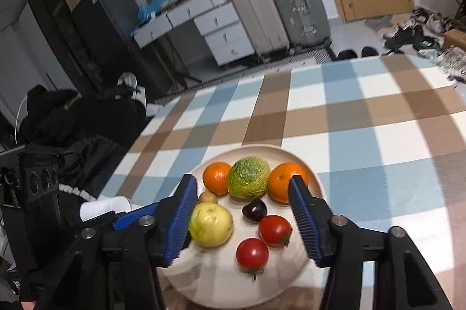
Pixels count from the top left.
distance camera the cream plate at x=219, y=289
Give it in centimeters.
16.9 centimeters
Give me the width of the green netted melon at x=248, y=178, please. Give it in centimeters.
4.6 centimeters
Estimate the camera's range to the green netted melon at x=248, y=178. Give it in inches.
8.8 inches
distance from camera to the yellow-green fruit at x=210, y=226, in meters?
0.195 meters
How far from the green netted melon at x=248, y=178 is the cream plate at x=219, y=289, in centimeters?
12.8 centimeters
